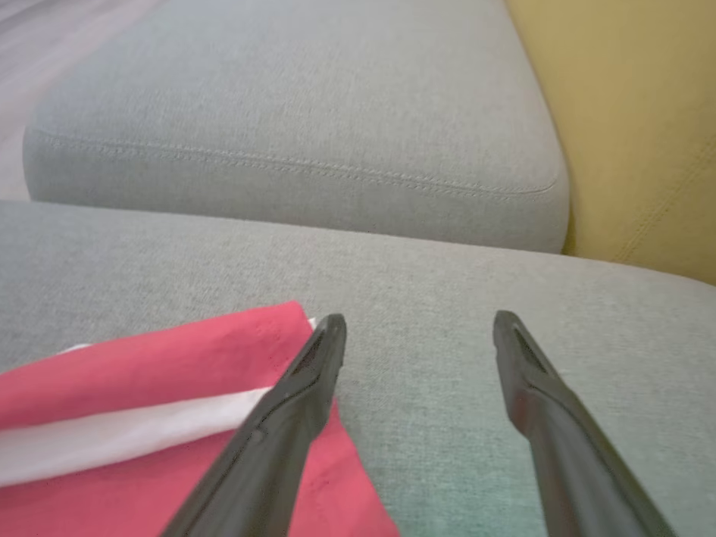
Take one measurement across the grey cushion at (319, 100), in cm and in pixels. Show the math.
True size ≈ 50.4 cm
Edges: (68, 75), (552, 124)
Size in pixels = √((552 − 68)² + (124 − 75)²) = 486 px
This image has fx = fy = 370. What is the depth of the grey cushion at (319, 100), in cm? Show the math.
Distance = focal length × true size ÷ size in pixels = 370 × 50.4 ÷ 486 = 38.4 cm
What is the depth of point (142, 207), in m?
0.352
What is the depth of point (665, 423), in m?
0.180
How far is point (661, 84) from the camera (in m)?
0.307
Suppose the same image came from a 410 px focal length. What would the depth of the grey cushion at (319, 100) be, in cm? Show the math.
Distance = focal length × true size ÷ size in pixels = 410 × 50.4 ÷ 486 = 42.5 cm
